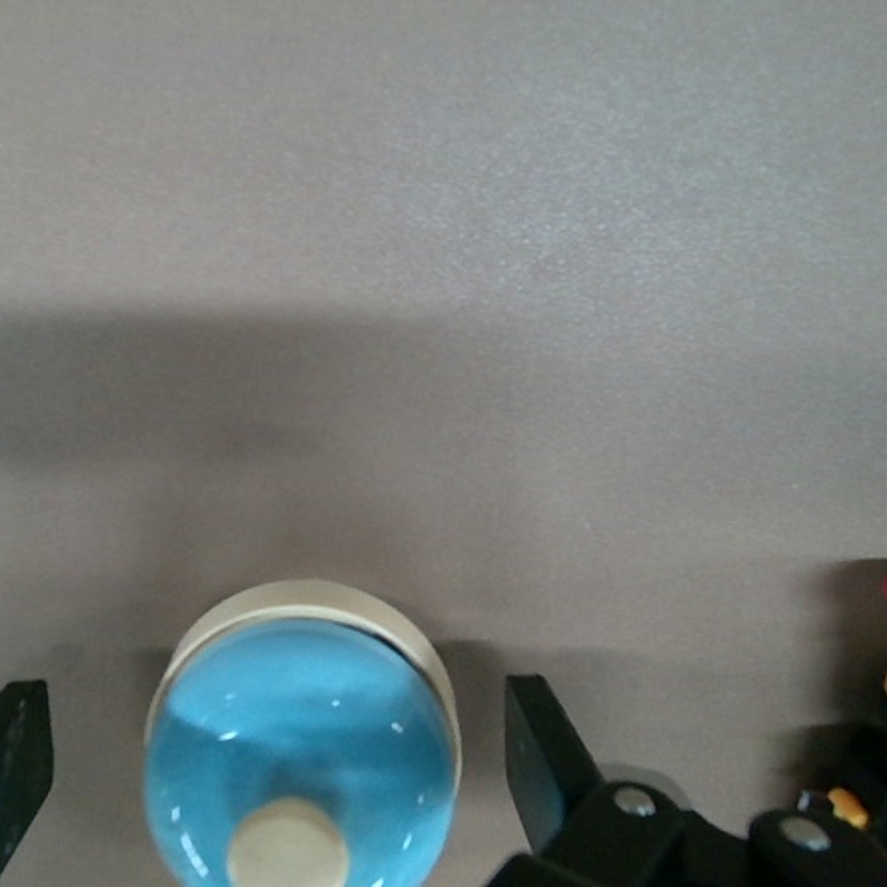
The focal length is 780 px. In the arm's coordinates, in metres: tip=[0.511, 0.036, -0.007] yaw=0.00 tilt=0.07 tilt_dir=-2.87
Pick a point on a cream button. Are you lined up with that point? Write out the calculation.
Cream button: pixel (288, 848)
Spot straight below the gripper: (277, 692)
Gap right in the picture ≈ 0.007 m
Gap up in the picture ≈ -0.002 m
Picture right, in the arm's axes = (cos(yaw), sin(yaw)) = (cos(0.00), sin(0.00)) = (1.000, 0.000)
Picture up, in the arm's axes = (-sin(yaw), cos(yaw)) = (0.000, 1.000)
Move = gap right · picture right + gap up · picture up = 0.007 · (1.000, 0.000) + (-0.002) · (0.000, 1.000) = (0.007, -0.002) m
Target = tip + move = (0.511, 0.036) + (0.007, -0.002) = (0.518, 0.034) m
Length of the move = √(0.007² + (-0.002)²) = 0.007 m
Lined up (within 0.02 m)? 0.007 < 0.02, so yes
